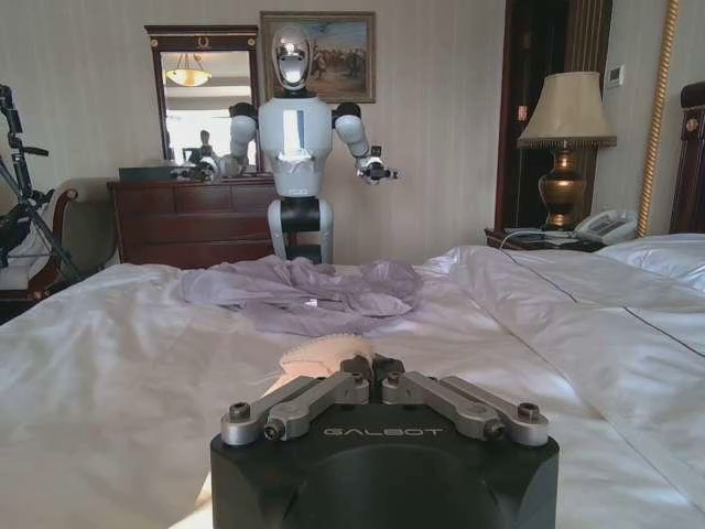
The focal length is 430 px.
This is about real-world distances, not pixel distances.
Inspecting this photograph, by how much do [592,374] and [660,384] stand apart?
80mm

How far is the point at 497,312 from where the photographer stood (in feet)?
3.042

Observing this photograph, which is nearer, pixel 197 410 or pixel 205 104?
pixel 197 410

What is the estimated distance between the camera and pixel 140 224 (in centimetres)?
276.3

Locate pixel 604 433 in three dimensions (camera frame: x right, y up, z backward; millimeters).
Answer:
(300, -196, -499)

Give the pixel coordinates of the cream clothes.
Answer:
(314, 356)

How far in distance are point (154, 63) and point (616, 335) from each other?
327.5 cm

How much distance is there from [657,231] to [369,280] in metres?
1.445

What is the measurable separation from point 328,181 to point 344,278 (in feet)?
7.773

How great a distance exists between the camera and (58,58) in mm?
2958

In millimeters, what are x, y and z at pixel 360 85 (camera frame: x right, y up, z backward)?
(98, 1332, -3158)

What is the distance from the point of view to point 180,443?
19.65 inches

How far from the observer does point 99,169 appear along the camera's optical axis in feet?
10.266

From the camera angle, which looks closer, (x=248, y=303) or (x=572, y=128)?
(x=248, y=303)

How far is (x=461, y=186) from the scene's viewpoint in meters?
3.392

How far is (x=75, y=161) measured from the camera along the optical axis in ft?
10.182

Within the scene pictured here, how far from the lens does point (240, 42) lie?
9.761 ft

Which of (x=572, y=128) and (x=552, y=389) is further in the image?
(x=572, y=128)
